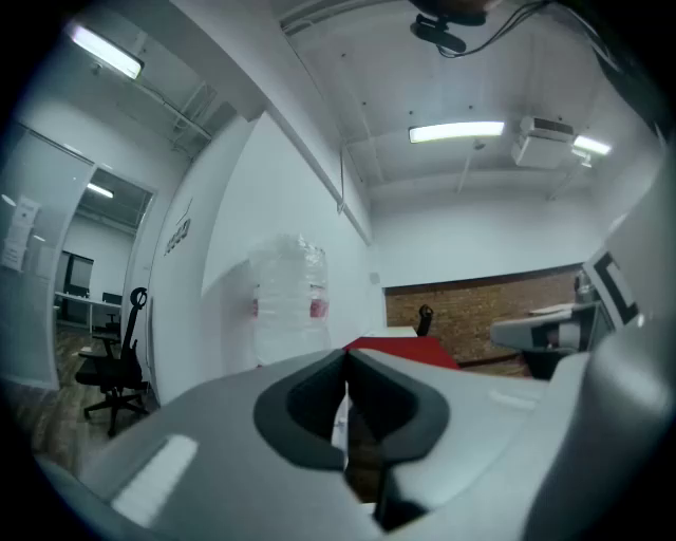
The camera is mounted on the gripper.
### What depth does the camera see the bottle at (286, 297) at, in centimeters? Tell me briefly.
Seen from the camera, the bottle at (286, 297) lies at a depth of 42.0 centimeters.

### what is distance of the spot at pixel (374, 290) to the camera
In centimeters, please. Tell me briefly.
The range from the camera to the spot at pixel (374, 290) is 243.0 centimeters.

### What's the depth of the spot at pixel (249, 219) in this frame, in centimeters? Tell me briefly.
Seen from the camera, the spot at pixel (249, 219) lies at a depth of 56.1 centimeters.

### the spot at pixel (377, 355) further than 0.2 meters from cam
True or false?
False

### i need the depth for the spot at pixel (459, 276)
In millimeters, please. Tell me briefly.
The z-distance from the camera to the spot at pixel (459, 276) is 2074 millimeters.

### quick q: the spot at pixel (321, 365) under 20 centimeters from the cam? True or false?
True

